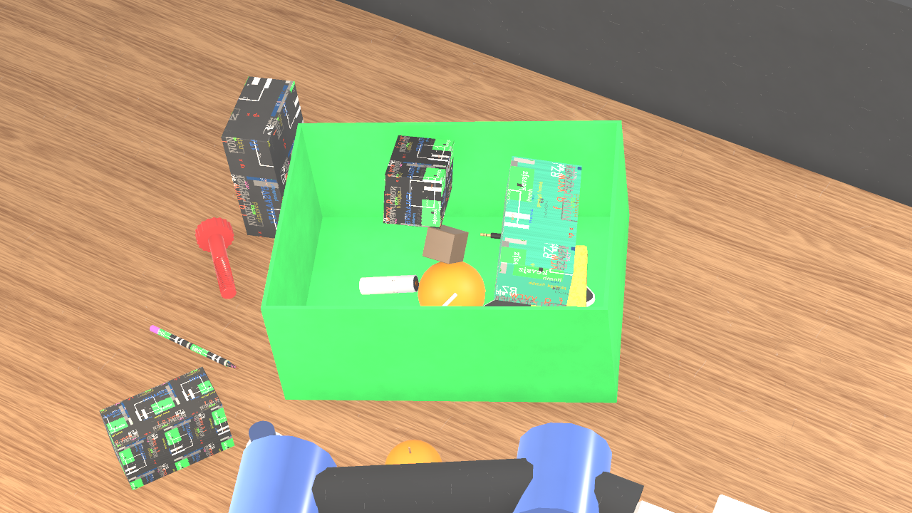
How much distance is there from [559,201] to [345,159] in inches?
11.70

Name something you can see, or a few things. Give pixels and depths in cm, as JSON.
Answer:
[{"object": "cube", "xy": [445, 244], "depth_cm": 275.6}]

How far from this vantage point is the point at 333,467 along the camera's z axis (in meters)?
2.092

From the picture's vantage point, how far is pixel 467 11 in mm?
3103

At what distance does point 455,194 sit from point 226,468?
18.35 inches

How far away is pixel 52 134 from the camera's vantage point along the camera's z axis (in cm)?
313.5

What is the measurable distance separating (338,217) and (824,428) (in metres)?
0.698

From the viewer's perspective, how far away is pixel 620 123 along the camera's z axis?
2.787m

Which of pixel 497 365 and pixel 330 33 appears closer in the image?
pixel 497 365

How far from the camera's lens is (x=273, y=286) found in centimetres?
269.5

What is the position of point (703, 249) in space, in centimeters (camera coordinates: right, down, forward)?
(30.8, -0.8, 286.4)

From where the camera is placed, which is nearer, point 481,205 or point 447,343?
point 447,343

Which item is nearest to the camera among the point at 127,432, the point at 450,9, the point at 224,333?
the point at 127,432

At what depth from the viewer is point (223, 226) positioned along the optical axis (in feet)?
9.593

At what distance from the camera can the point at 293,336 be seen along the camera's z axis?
2.687m

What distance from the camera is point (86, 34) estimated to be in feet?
10.704

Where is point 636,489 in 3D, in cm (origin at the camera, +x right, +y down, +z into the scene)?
(16.4, 21.1, 208.9)

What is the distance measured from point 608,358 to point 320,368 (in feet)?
1.123
